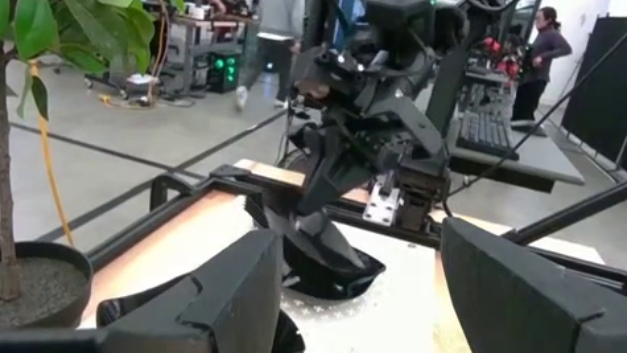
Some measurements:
Looking at this photo, what's the depth of the surface at <103, 226>? Use cm. Roughly is fine. Leave out the unit.
Answer: 231
Please report the distance between the lens and the surface at <416, 175>. Use cm. Roughly is fine. Leave out the unit.
Answer: 70
the camera and the surface at <419, 332> less than 17 centimeters apart?
Answer: nope
Who's farther from the camera here, the surface at <143, 87> or the surface at <392, 316>?
Answer: surface at <143, 87>
how much further is the surface at <351, 208> than the surface at <210, 296> from the cam
Use cm. Roughly is fine. Leave out the unit.
Answer: 74
